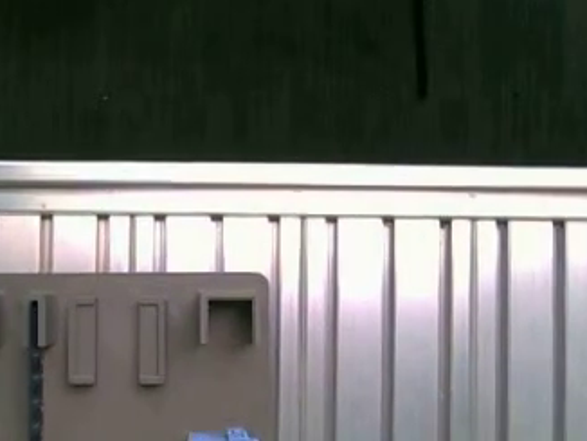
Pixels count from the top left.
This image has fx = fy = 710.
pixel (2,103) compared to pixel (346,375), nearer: Pixel (346,375).
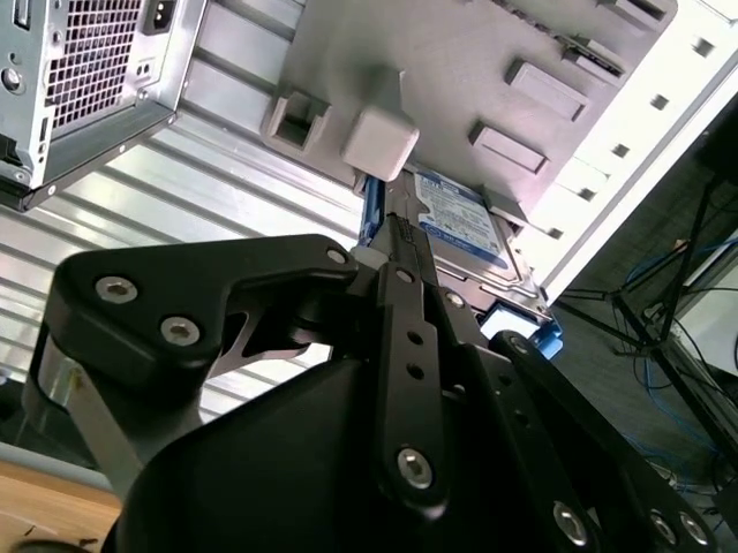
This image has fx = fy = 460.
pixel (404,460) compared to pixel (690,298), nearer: Pixel (404,460).
